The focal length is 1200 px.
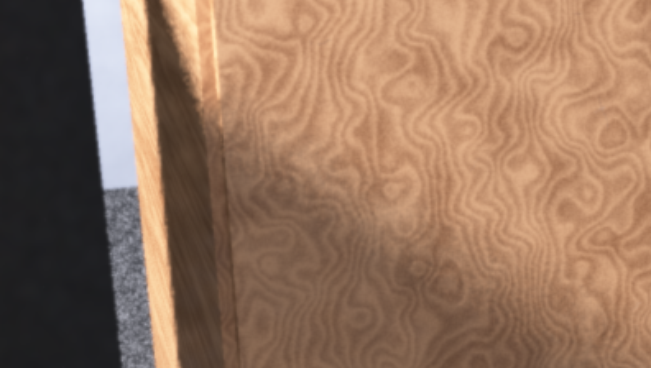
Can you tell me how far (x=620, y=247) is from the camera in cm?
32.1

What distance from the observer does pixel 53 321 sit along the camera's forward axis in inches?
33.37

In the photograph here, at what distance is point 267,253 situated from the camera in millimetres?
296

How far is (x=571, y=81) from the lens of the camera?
0.992 ft

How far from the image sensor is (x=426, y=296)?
0.311 meters

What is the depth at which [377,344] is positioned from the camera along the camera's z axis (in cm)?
31.2

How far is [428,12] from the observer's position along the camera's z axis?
28.7 cm

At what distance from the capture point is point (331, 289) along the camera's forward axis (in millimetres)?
304
